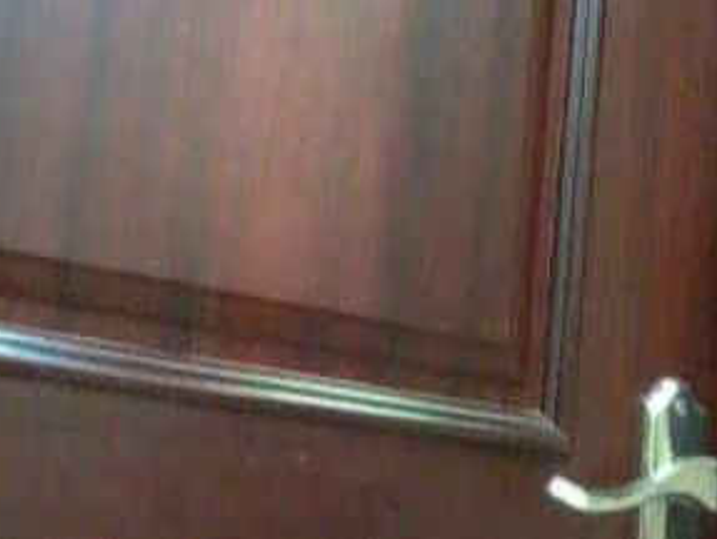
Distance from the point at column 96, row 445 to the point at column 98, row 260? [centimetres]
About 7.4 centimetres.
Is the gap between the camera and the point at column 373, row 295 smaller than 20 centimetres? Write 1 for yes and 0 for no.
0
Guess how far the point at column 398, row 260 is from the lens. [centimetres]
About 47.3 centimetres.
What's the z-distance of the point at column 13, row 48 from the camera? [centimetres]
About 43.9 centimetres.
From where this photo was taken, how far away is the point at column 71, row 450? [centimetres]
About 42.0 centimetres.
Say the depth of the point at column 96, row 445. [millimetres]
About 423 millimetres.
